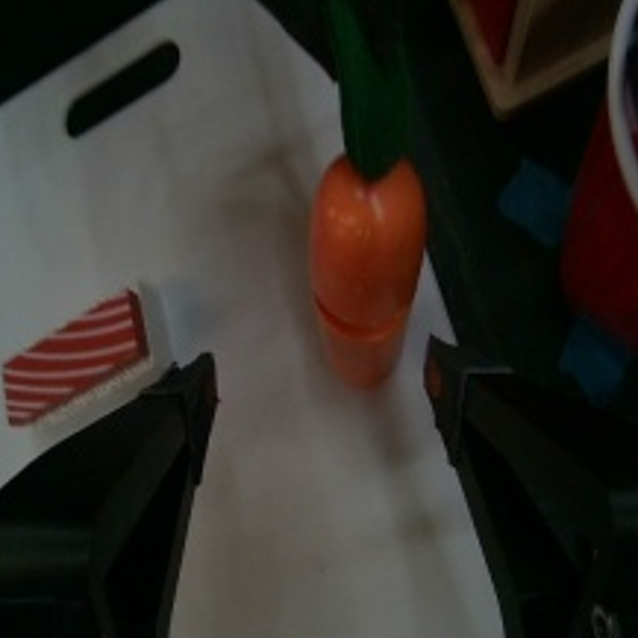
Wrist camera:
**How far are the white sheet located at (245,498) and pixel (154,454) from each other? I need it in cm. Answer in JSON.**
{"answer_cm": 12.7}

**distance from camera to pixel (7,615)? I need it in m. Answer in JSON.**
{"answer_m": 0.068}

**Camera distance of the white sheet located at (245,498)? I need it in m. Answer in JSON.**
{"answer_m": 0.215}

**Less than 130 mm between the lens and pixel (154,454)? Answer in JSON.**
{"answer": true}

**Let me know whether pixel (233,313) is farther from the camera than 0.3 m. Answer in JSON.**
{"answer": false}

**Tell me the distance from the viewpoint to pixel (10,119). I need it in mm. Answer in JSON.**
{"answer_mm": 286}

